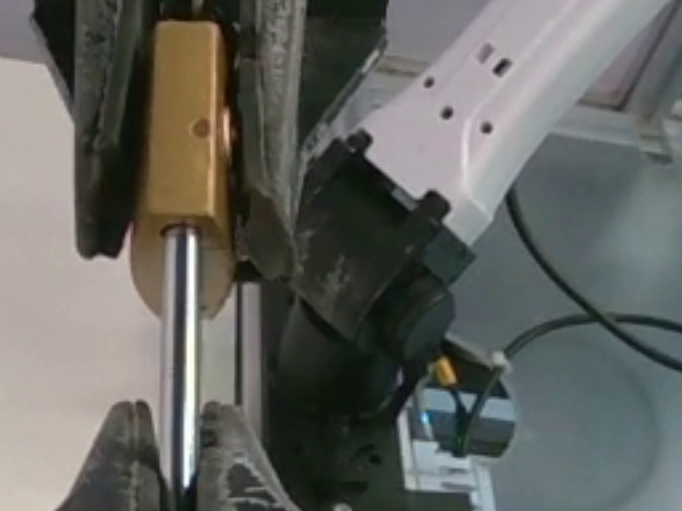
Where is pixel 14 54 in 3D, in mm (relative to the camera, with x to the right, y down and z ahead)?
(-238, -146, 814)

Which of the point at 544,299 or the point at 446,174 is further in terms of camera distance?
the point at 544,299

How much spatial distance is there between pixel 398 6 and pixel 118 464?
725mm

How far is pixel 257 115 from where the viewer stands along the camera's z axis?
131 millimetres

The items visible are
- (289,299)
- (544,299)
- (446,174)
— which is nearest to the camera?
(446,174)

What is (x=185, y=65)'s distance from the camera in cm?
13.0

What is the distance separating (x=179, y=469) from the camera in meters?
0.12

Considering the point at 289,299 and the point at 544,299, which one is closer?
the point at 289,299

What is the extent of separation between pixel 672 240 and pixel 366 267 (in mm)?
348

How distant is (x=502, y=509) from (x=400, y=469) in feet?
0.18

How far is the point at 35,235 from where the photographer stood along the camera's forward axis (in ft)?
2.10

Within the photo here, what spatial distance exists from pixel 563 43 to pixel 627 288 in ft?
0.90

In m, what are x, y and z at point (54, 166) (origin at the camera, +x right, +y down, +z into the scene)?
(-0.175, -0.054, 0.684)

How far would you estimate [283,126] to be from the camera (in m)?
0.13

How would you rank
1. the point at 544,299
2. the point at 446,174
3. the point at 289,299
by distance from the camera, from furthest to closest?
the point at 544,299 > the point at 289,299 > the point at 446,174

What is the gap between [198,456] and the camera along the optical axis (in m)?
0.12

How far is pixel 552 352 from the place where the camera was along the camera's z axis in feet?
2.23

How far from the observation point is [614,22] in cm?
49.8

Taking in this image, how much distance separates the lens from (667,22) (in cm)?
82.7

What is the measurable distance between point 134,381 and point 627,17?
0.958ft

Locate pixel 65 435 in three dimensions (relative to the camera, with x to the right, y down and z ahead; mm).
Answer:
(-137, 89, 551)

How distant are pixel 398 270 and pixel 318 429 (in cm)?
11.8
